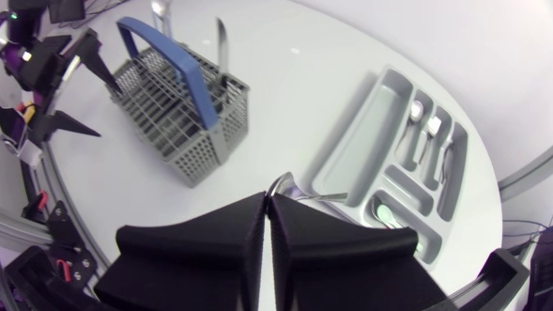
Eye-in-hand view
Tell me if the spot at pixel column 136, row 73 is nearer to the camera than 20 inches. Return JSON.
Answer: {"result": true}
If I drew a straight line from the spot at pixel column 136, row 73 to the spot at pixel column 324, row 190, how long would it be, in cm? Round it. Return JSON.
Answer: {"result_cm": 36}
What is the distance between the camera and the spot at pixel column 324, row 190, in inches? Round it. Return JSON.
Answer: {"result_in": 13}
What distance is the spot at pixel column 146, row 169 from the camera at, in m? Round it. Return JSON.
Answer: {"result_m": 0.33}
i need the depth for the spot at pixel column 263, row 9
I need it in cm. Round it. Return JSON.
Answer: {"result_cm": 57}
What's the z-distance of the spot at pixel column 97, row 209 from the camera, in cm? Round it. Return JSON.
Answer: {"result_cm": 29}
